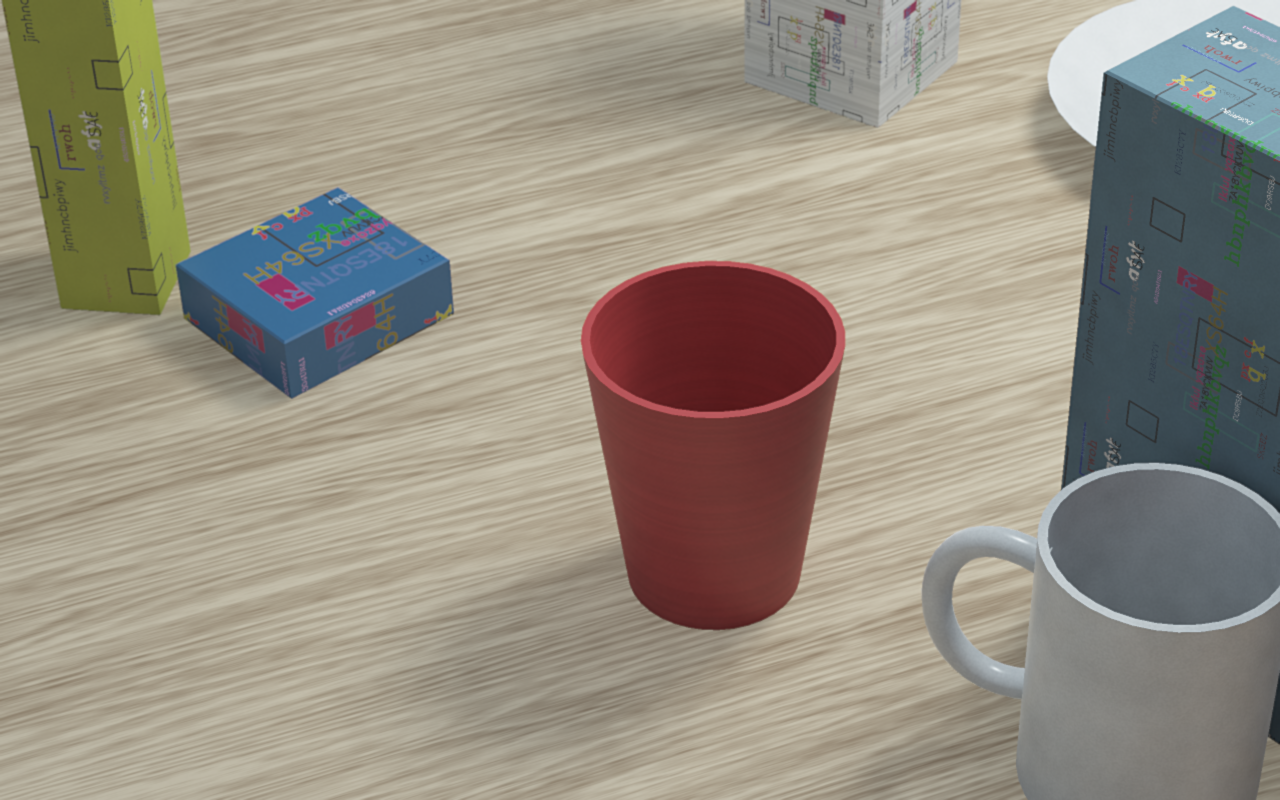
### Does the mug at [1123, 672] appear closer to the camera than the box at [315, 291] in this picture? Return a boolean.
true

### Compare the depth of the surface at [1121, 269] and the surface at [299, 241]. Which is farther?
the surface at [299, 241]

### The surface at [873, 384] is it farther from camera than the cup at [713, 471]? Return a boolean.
true

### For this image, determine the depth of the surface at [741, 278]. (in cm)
89 cm

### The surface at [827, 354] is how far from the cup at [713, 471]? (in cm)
6 cm

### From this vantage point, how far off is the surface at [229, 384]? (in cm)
101 cm

